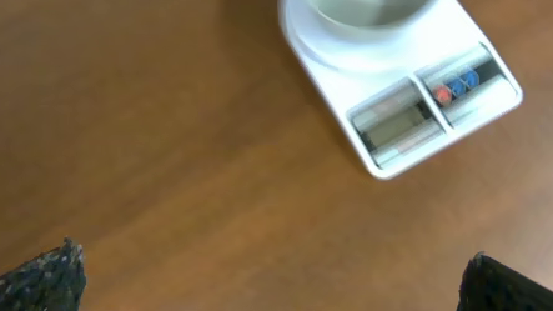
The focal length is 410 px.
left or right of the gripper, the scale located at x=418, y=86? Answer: right
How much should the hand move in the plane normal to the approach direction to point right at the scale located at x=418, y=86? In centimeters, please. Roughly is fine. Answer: right: 12 cm and down: 5 cm
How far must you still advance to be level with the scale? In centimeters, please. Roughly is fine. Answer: 27 cm
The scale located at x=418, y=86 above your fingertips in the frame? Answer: yes
